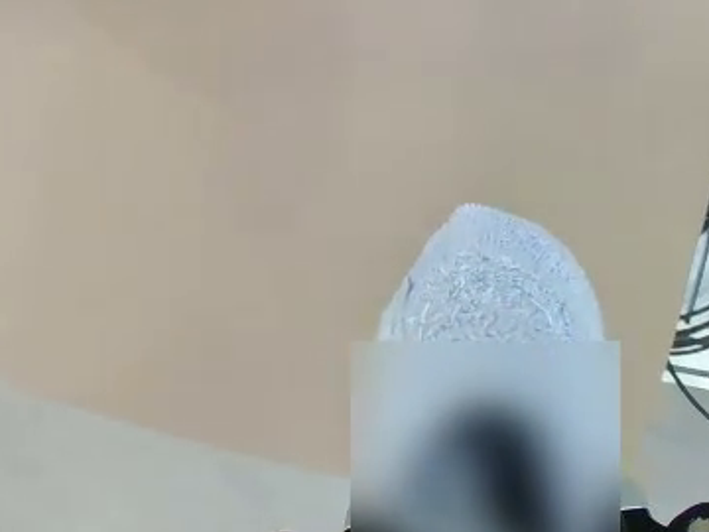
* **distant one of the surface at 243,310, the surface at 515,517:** The surface at 243,310
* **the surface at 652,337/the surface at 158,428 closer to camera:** The surface at 652,337
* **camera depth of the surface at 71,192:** 51.3 cm
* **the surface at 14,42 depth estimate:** 49.5 cm
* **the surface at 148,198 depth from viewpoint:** 50.5 cm
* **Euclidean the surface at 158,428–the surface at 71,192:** 19.5 cm
